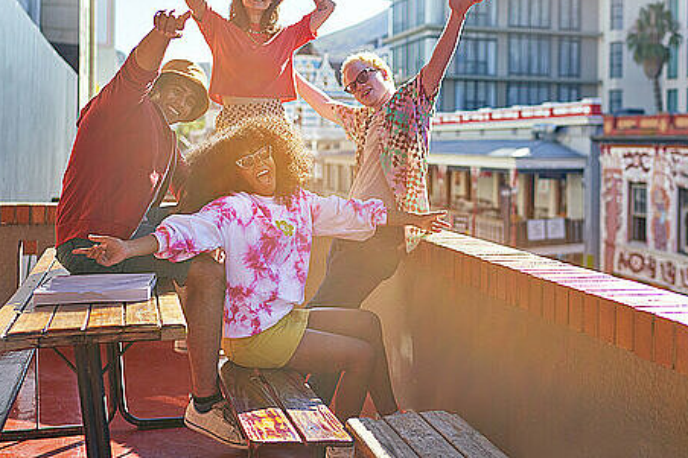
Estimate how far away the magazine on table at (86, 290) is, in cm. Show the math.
Endpoints: (34, 291), (155, 286)
True size ≈ 38.6 cm
Size in pixels = √((155 − 34)² + (291 − 286)²) = 121 px
Focal length ≈ 860 px
Depth = focal length × true size ÷ size in pixels = 860 × 38.6 ÷ 121 = 274.3 cm
